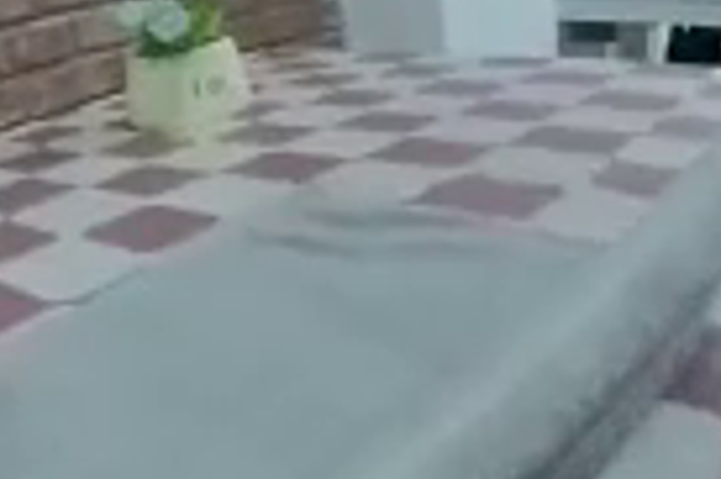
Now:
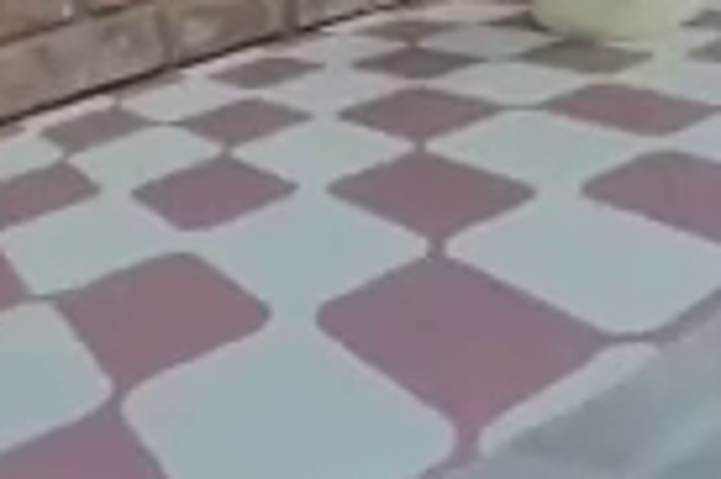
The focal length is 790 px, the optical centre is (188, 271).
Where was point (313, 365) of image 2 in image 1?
out of view
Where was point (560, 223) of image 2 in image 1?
[59, 252]
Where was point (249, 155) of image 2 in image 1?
out of view
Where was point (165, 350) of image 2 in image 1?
out of view
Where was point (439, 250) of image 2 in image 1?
out of view
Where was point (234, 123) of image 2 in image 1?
out of view
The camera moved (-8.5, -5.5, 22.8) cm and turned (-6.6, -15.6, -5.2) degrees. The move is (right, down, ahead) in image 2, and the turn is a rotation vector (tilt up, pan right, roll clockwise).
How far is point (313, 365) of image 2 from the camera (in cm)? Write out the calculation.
Same point in image 1: out of view, so can't triangulate
Depth ≈ 25.0 cm
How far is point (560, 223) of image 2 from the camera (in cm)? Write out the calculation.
Same point in image 1: (59, 252)
Lens distortion: too large to triangulate
Depth ≈ 29.6 cm
